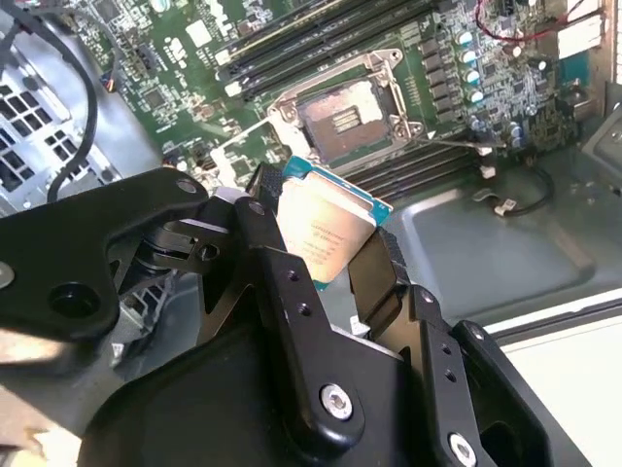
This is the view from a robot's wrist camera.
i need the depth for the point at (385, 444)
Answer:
6.9cm
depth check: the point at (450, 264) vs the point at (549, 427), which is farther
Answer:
the point at (450, 264)
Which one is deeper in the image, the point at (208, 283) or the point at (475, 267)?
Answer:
the point at (475, 267)
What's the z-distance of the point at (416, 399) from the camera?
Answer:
8.1cm
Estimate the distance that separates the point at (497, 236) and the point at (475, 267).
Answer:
3.1cm
